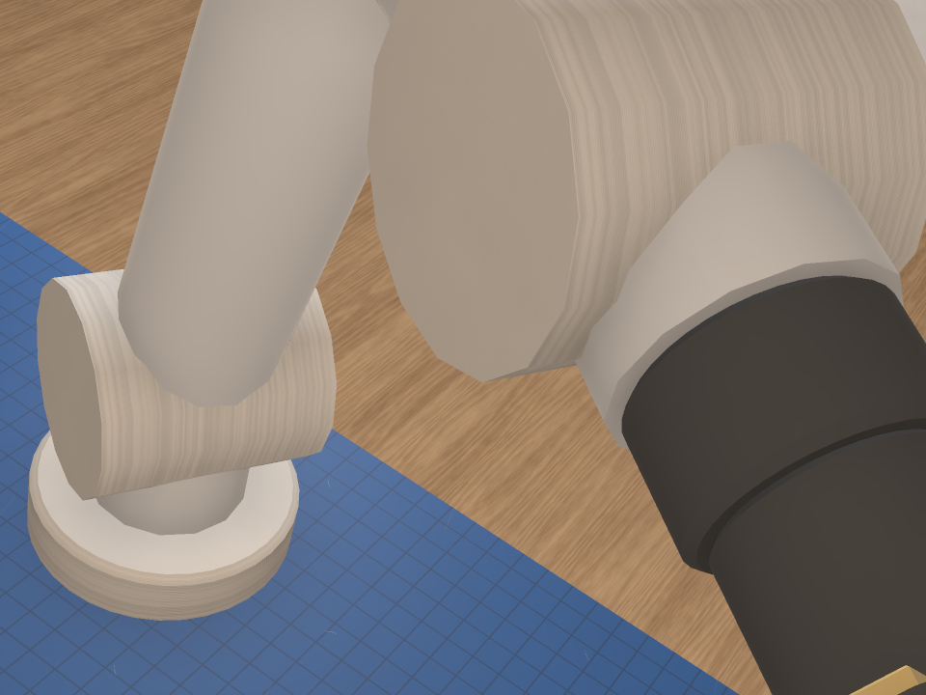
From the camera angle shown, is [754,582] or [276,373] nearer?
[754,582]

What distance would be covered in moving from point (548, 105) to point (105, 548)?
461 mm

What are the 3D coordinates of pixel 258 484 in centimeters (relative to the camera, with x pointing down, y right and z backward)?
(7.2, -10.7, -78.2)

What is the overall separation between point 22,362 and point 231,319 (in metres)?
0.29

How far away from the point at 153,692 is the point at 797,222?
0.47 metres

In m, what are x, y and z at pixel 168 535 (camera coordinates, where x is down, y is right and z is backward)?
(0.094, -0.147, -0.742)

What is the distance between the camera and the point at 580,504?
6.702ft

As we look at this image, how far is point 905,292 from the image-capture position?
2.63 meters

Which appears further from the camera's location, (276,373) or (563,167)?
(276,373)

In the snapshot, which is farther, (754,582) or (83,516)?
(83,516)

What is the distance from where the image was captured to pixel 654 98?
34.3 cm

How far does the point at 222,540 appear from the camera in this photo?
74.8cm

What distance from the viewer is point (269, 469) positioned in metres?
0.79

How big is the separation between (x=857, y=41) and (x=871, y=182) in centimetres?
3.7

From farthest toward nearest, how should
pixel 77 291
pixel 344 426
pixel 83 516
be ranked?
pixel 344 426
pixel 83 516
pixel 77 291

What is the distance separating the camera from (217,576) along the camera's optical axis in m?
0.73

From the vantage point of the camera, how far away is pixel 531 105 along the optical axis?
344 mm

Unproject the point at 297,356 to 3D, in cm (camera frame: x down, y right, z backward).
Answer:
(0.4, -7.8, -69.8)

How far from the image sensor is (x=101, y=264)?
7.167 ft

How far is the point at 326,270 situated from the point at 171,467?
1.62 metres

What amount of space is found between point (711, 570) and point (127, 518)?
44.2 cm

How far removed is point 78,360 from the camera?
2.205ft

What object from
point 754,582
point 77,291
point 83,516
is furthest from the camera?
point 83,516
